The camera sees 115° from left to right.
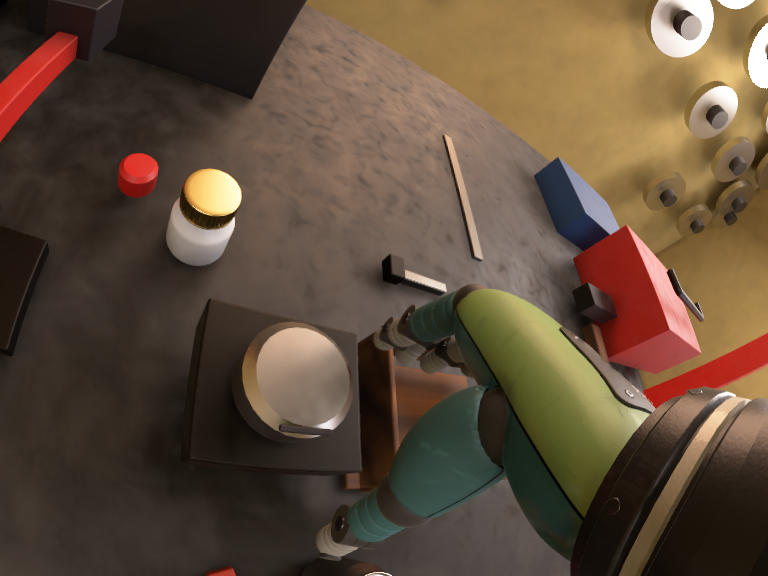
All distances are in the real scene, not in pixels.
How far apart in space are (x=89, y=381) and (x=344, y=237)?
0.296 m

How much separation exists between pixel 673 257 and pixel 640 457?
434.5 centimetres

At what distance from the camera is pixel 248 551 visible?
0.717 feet

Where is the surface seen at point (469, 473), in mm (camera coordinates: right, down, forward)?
(22, 49, 90)

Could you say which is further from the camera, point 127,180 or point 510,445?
point 127,180

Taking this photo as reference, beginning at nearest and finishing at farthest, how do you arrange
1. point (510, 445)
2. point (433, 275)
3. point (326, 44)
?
point (510, 445) < point (433, 275) < point (326, 44)

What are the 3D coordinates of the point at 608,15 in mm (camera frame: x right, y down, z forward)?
(1183, -1436, 1399)

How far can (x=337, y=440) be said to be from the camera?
227 mm

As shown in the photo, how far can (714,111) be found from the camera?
1.539 meters

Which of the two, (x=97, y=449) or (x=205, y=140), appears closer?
(x=97, y=449)

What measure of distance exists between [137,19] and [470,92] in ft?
6.361

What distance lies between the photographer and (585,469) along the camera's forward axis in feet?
0.205

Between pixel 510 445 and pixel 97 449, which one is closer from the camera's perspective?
pixel 510 445

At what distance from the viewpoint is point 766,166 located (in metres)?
1.883

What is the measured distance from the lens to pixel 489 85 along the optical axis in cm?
186.0

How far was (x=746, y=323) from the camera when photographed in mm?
2372

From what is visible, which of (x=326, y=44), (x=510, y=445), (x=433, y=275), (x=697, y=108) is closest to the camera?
(x=510, y=445)

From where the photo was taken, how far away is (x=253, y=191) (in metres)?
0.375

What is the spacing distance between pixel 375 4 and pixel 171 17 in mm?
1536

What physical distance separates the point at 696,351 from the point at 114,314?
3.882ft

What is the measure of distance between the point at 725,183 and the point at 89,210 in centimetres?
410.5

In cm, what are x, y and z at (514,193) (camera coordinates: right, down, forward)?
(28.8, -20.9, 79.1)

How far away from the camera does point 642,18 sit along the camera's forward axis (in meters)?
1.366
